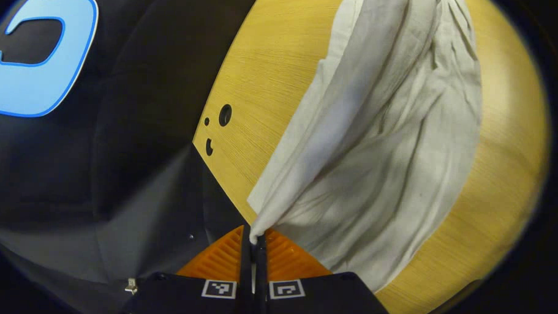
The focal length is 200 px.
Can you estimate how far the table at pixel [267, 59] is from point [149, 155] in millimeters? 424
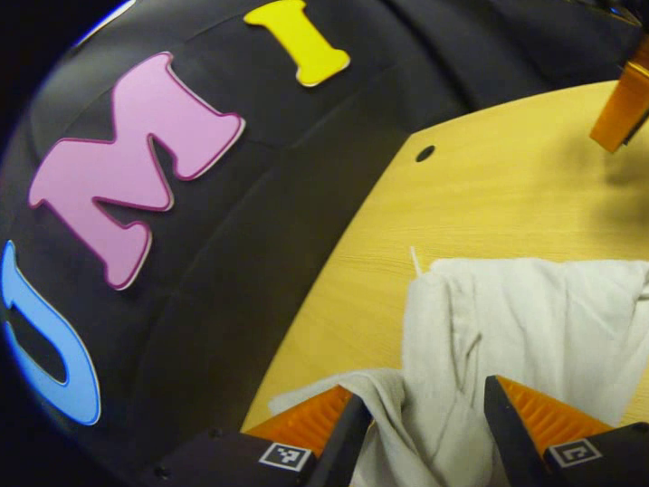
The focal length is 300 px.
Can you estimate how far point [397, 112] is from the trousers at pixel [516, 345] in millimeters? 750
